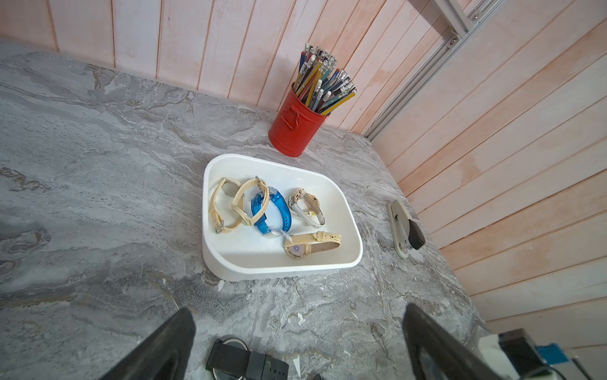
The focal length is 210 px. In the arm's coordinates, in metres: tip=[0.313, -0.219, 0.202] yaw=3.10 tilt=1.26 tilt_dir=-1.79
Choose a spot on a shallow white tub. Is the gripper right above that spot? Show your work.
Shallow white tub: at (243, 255)
Where the gripper would land: (209, 364)
Error right in the picture ≈ 0.014 m
Error up in the picture ≈ 0.114 m
Picture right, in the arm's axes = (cos(yaw), sin(yaw)) = (cos(3.10), sin(3.10)) = (-0.999, 0.042)
Picture up, in the arm's axes = (-sin(yaw), cos(yaw)) = (-0.042, -0.999)
Move = error right × picture right + error up × picture up = 0.014 × (-0.999, 0.042) + 0.114 × (-0.042, -0.999) = (-0.019, -0.113) m
Goal = tip + move = (0.313, -0.219) + (-0.019, -0.113) = (0.294, -0.332) m
Length of the move = √((-0.019)² + (-0.113)²) = 0.115 m
Lined up (within 0.02 m)? 0.115 ≥ 0.02, so no
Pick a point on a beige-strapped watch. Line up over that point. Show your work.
Beige-strapped watch: at (319, 242)
Where the gripper would land: (209, 364)
Error right in the picture ≈ 0.109 m
Error up in the picture ≈ 0.137 m
Picture right, in the arm's axes = (cos(yaw), sin(yaw)) = (cos(3.10), sin(3.10)) = (-0.999, 0.042)
Picture up, in the arm's axes = (-sin(yaw), cos(yaw)) = (-0.042, -0.999)
Move = error right × picture right + error up × picture up = 0.109 × (-0.999, 0.042) + 0.137 × (-0.042, -0.999) = (-0.115, -0.132) m
Goal = tip + move = (0.313, -0.219) + (-0.115, -0.132) = (0.198, -0.351) m
Length of the move = √((-0.115)² + (-0.132)²) = 0.175 m
Lined up already (within 0.02 m)? 0.175 ≥ 0.02, so no
